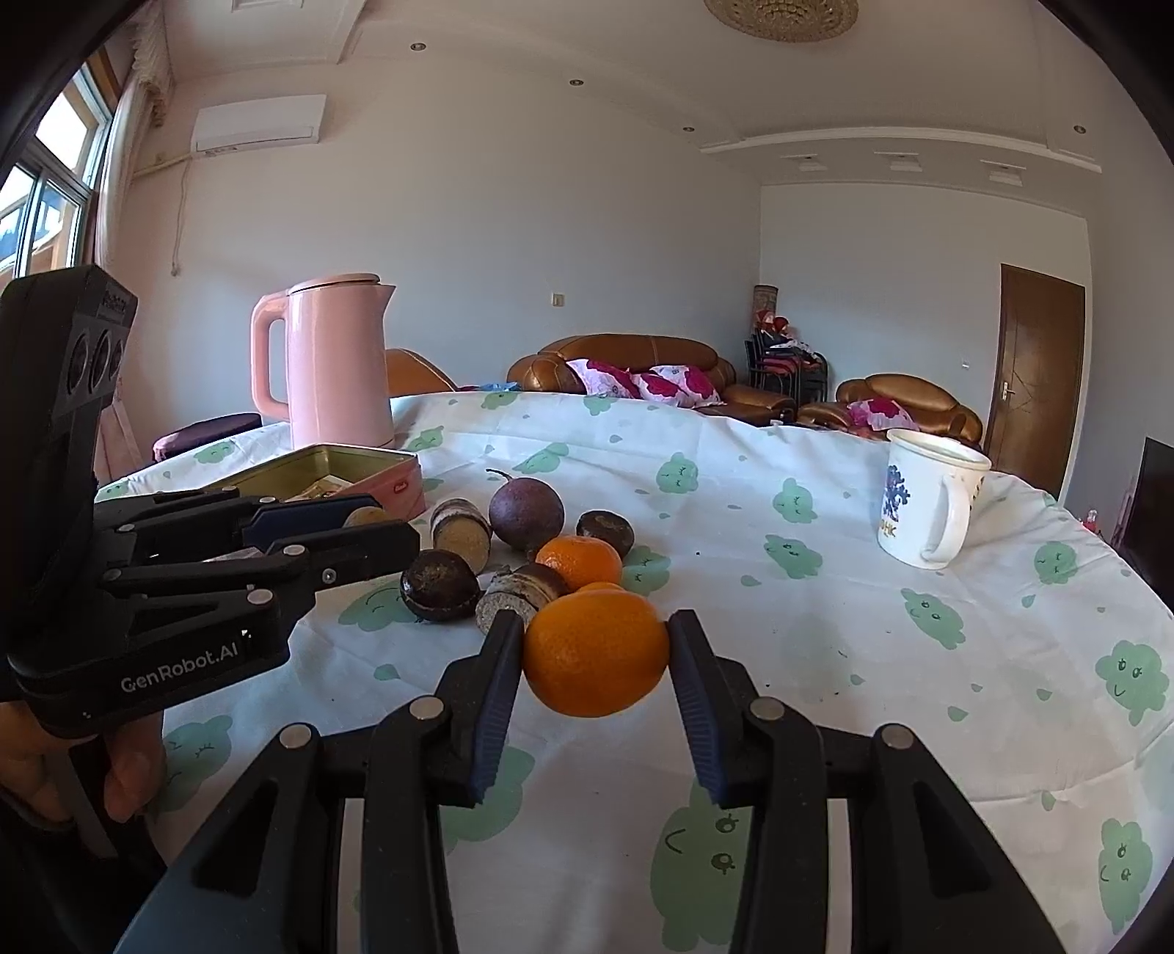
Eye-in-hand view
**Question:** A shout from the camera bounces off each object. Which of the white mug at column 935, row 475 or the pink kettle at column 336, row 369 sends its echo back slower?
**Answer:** the pink kettle

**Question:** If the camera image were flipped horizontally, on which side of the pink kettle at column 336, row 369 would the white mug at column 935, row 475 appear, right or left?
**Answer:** left

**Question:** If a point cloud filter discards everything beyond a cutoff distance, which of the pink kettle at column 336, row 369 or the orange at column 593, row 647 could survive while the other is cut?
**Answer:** the orange

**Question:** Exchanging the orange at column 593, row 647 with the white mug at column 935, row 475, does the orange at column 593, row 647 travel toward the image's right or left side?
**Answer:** right

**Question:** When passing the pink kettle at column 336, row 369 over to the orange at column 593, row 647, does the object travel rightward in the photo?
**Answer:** yes

